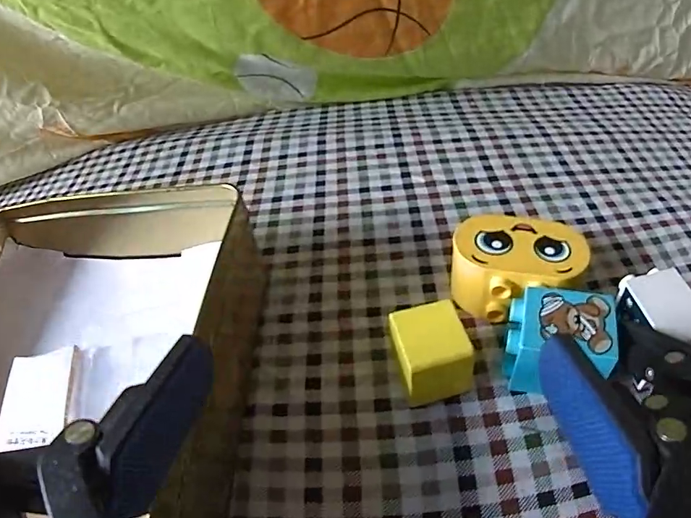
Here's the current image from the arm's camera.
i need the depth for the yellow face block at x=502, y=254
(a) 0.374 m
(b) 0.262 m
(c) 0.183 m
(c) 0.183 m
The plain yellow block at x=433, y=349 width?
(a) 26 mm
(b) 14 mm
(a) 26 mm
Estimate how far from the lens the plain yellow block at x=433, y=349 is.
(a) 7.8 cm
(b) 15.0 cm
(b) 15.0 cm
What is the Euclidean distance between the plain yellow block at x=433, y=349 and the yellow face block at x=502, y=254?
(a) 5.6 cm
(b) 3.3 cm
(a) 5.6 cm
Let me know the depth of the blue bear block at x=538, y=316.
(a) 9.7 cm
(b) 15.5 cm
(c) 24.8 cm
(b) 15.5 cm
